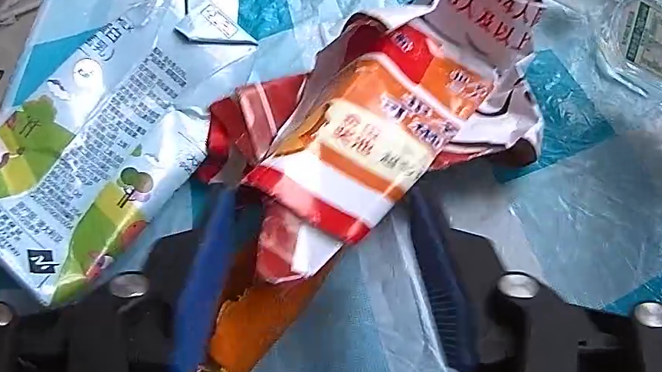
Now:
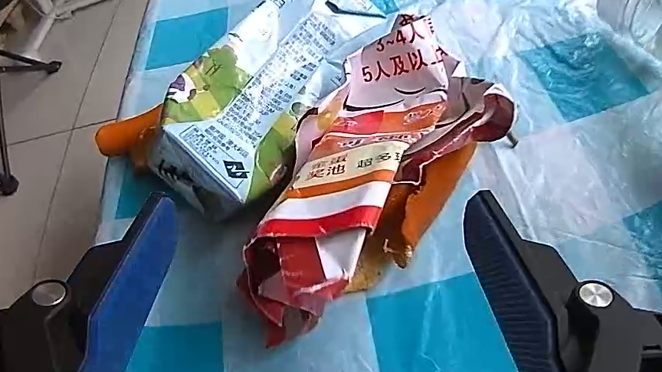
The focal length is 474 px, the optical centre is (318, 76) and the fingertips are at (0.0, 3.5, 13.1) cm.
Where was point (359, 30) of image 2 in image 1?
[220, 63]
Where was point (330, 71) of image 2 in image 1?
[178, 121]
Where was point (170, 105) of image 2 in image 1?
out of view
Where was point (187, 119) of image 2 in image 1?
out of view
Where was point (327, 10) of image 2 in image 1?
[175, 41]
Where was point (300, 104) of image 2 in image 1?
[132, 170]
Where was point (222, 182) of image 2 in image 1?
[22, 279]
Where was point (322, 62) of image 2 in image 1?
[169, 109]
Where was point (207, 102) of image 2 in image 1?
[19, 170]
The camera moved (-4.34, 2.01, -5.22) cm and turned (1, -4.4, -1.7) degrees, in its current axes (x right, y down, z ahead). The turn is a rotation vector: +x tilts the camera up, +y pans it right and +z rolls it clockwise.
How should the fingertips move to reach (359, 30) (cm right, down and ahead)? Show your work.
Same point in image 1: (220, 63)
Lens distortion: small
With the camera's turn undone = (220, 63) rotated by (-1, 4.4, 1.7) degrees = (258, 69)
Parallax in x = 258 - 359 = -101 px
Pixels from centre = 258 - 318 = -60 px
Depth = (focal length · move right - pixels from centre · move ahead) / parallax = (474 · (-4.34) - (-60) · (-5.22)) / (-101) = (-2057.16 - 313.2) / (-101) = -2370.36 / (-101) = 23.5 cm
Right of the camera = (x - centre x) · depth / focal length = (359 - 318) · 23.5 / 474 = 2.0 cm
Down from the camera = (y - centre y) · depth / focal length = (30 - 76) · 23.5 / 474 = -2.3 cm
Offset = (right, down, depth) - fingertips = (2.0, -2.3, 23.5) - (0.0, 3.5, 13.1) = (2.0, -5.8, 10.4) cm
Between the fingers? no
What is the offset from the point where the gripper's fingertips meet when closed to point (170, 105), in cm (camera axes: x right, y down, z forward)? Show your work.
Same point in image 1: out of view, so can't triangulate
Depth by eye ≈ 17.8 cm
Right of the camera = (x - centre x) · depth / focal length = (170 - 318) · 17.8 / 474 = -5.6 cm
Down from the camera = (y - centre y) · depth / focal length = (105 - 76) · 17.8 / 474 = 1.1 cm
Offset = (right, down, depth) - fingertips = (-5.6, 1.1, 17.8) - (0.0, 3.5, 13.1) = (-5.6, -2.4, 4.7) cm
Between the fingers? no
